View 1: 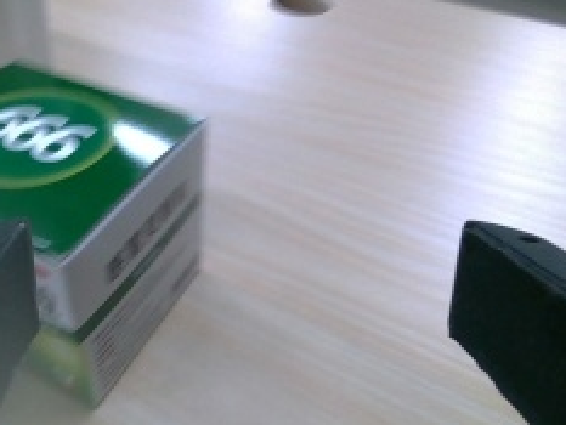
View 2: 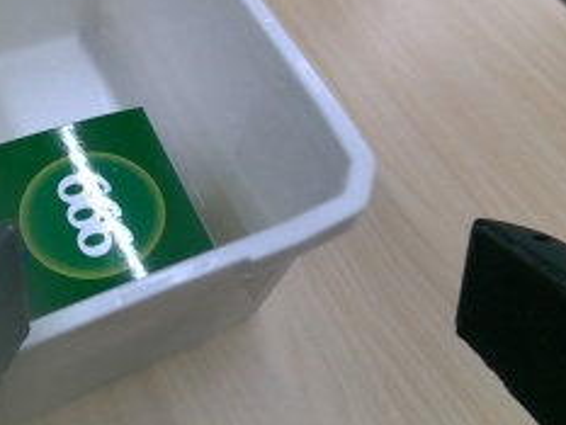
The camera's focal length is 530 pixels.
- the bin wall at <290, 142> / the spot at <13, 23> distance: 8.0in
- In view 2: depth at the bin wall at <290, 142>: 7.7in
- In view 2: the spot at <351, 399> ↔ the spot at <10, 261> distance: 8.4in
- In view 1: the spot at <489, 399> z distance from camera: 8.0in
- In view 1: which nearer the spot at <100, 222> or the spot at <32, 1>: the spot at <100, 222>
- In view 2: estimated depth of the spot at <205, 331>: 9.6in
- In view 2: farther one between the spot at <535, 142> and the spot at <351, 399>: the spot at <535, 142>
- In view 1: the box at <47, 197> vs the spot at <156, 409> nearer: the box at <47, 197>
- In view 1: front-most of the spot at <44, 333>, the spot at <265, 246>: the spot at <44, 333>
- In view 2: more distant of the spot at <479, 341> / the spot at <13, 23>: the spot at <13, 23>
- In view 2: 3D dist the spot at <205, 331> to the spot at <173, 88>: 4.8in
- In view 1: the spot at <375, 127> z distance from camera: 12.9in
